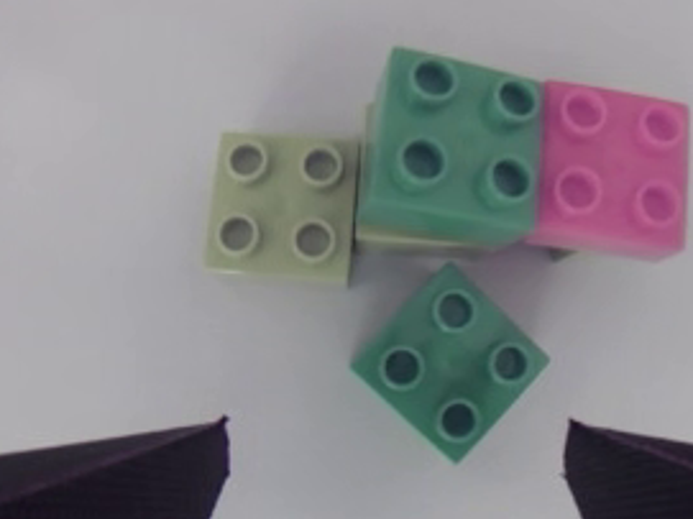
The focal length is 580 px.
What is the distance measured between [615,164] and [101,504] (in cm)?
10.3

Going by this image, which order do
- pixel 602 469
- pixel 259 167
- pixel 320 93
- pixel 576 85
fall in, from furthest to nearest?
1. pixel 320 93
2. pixel 259 167
3. pixel 576 85
4. pixel 602 469

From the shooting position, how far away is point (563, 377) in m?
0.137

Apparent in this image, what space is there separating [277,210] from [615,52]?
109mm

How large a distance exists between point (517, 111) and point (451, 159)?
18mm

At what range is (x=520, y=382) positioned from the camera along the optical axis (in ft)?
0.377

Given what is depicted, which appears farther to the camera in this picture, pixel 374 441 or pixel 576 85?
pixel 374 441

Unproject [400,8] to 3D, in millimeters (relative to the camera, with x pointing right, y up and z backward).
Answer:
(14, 70, -151)

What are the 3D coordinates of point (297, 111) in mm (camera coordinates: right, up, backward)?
(-13, 38, -147)

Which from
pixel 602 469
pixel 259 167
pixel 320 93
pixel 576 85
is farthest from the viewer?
pixel 320 93

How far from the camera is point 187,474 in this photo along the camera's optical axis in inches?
3.48

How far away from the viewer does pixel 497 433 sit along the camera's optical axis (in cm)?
13.5

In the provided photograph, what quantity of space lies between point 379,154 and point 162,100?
7.7 cm

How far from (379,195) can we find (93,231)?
84mm

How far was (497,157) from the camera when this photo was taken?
0.098 meters

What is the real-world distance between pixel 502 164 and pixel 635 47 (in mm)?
90

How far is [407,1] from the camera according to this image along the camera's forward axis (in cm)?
15.1

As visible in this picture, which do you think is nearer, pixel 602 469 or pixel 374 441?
pixel 602 469

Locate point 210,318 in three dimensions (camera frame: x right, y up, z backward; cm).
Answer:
(-3.3, -1.4, -13.9)

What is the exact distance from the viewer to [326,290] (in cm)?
14.0

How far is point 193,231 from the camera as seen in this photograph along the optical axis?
0.466 ft

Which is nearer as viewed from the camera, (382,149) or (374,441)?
(382,149)

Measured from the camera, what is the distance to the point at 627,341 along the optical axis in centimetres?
13.8
